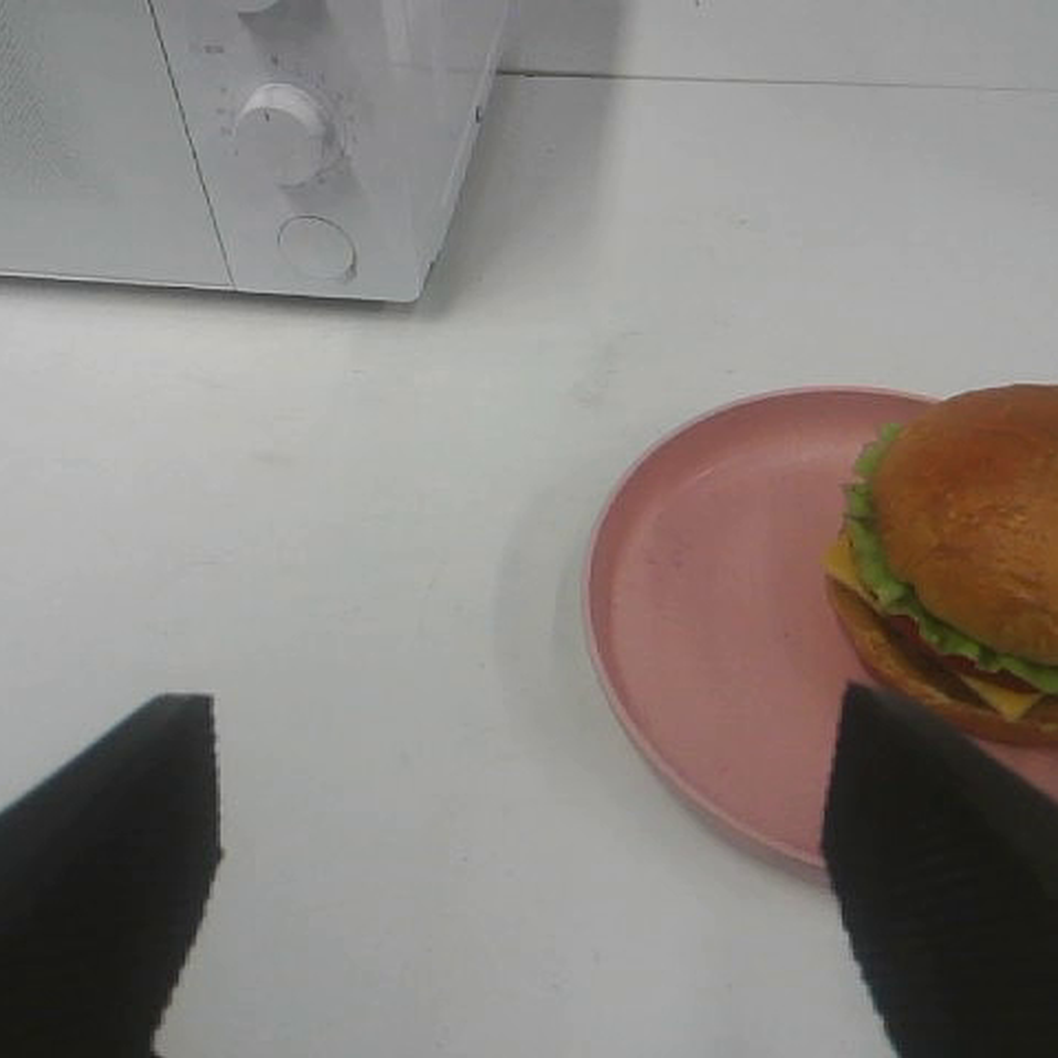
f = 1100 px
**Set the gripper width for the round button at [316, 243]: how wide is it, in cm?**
3.7 cm

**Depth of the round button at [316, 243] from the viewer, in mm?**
510 mm

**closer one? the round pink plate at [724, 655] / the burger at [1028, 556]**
the burger

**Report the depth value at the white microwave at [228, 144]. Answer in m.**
0.478 m

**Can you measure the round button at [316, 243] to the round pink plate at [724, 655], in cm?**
26.5 cm

